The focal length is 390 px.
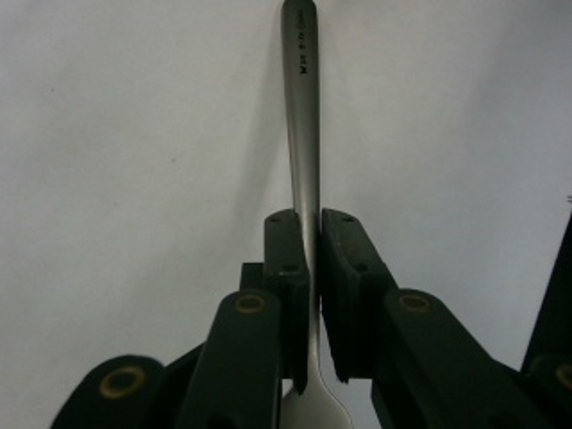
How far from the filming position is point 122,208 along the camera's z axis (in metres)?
0.129

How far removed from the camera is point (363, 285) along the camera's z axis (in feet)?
0.240

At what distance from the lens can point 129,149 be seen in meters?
0.131

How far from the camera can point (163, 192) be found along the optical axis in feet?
0.430

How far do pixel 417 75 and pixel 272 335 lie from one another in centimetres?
12.6

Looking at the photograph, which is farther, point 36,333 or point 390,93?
point 390,93

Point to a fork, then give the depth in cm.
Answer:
[302,152], 11.6 cm

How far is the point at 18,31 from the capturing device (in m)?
0.130

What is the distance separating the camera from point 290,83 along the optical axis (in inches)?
4.76

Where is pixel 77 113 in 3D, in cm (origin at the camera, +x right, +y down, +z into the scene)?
(-7.1, -3.4, 13.0)

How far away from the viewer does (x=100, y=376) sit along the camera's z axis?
55 millimetres

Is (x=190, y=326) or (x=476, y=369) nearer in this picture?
(x=476, y=369)

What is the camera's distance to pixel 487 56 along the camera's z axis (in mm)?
155

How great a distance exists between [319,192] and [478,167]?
72 mm

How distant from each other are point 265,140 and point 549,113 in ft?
0.375

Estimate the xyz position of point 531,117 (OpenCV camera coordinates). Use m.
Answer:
(0.097, -0.038, 0.154)

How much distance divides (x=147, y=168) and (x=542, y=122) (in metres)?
0.152
